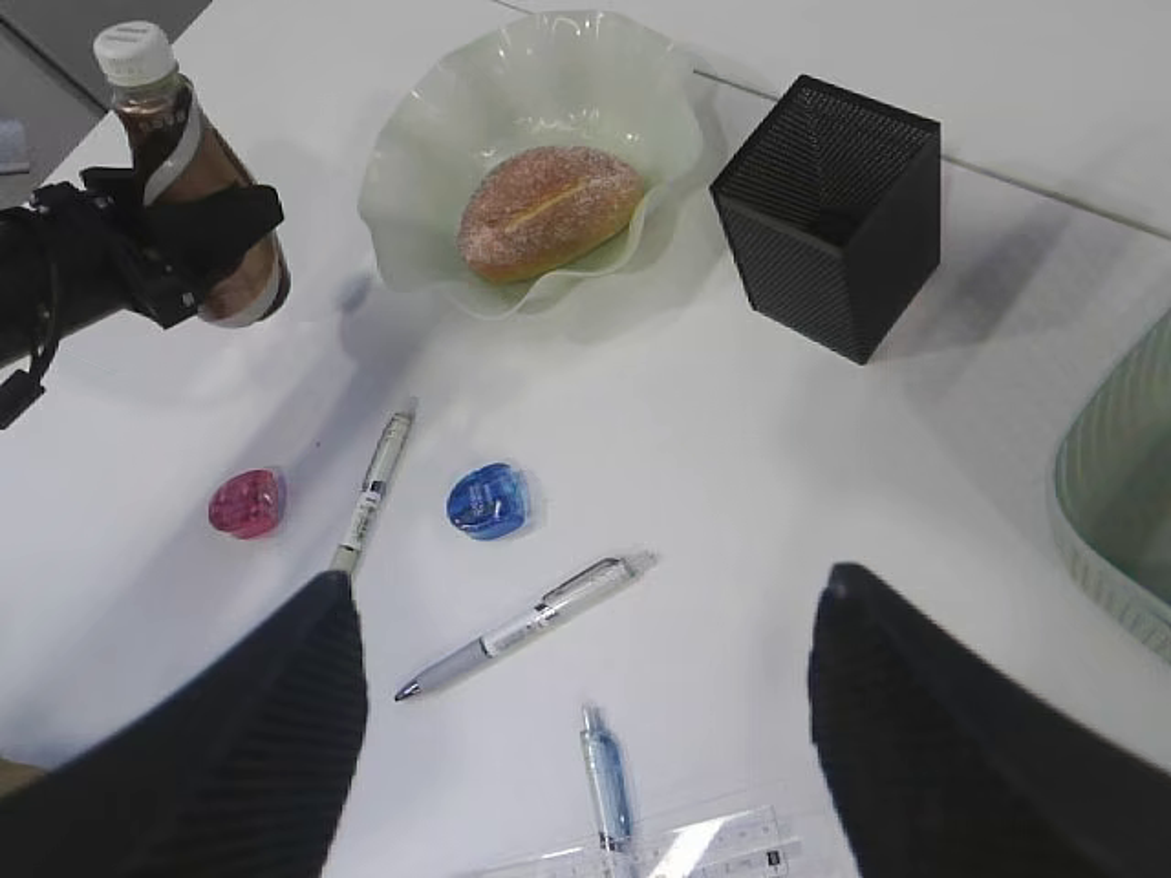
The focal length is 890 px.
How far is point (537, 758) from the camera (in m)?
0.433
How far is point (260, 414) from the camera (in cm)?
59.6
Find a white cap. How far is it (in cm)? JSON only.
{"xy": [132, 50], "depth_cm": 40.8}
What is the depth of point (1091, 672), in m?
0.370
